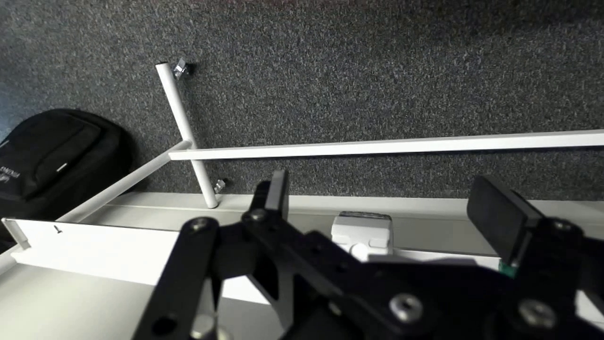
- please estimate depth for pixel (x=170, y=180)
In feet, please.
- approx. 4.7 ft
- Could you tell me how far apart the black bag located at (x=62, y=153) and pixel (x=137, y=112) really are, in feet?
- approx. 1.1 ft
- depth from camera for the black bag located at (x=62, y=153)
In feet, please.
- approx. 3.4 ft
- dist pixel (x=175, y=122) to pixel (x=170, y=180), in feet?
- approx. 0.9 ft
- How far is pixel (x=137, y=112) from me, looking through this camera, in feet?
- approx. 4.3 ft
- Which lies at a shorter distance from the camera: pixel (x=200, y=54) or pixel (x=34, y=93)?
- pixel (x=200, y=54)
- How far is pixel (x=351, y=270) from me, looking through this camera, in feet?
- approx. 0.3 ft
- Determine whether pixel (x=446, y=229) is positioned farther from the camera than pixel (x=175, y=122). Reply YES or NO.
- NO
